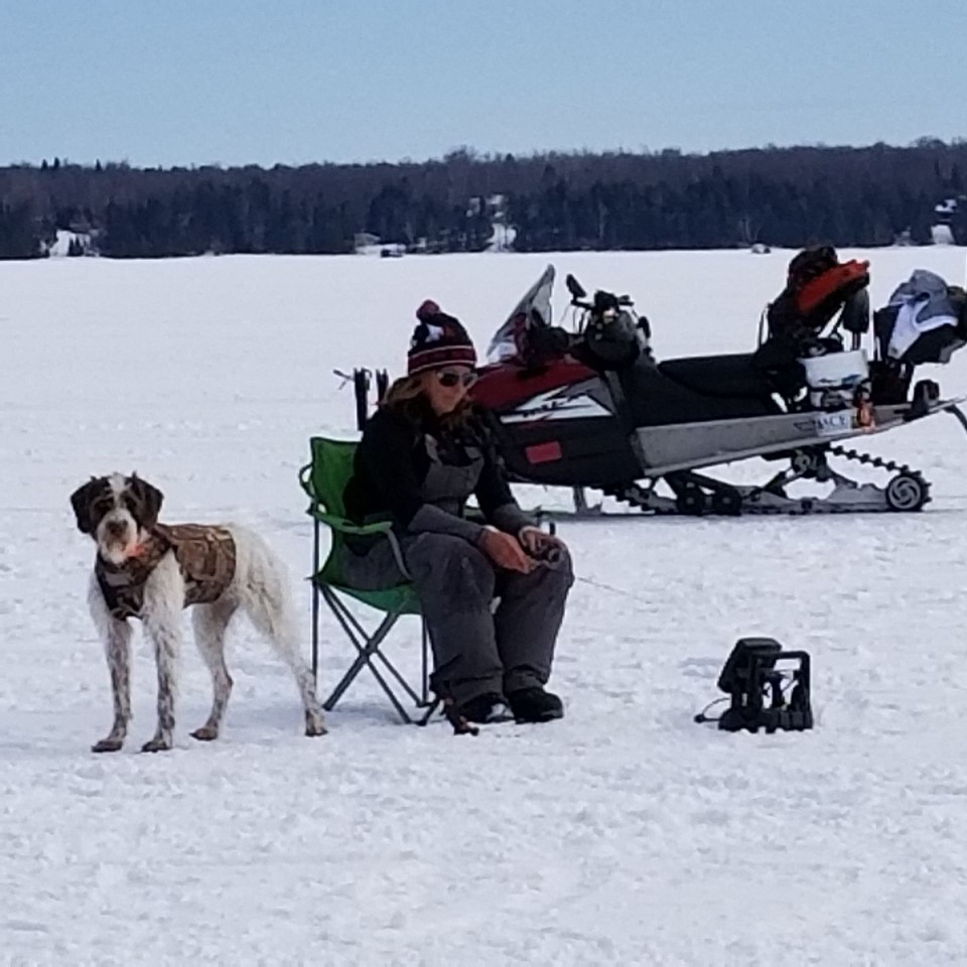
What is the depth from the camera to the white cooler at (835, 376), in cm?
1647.6
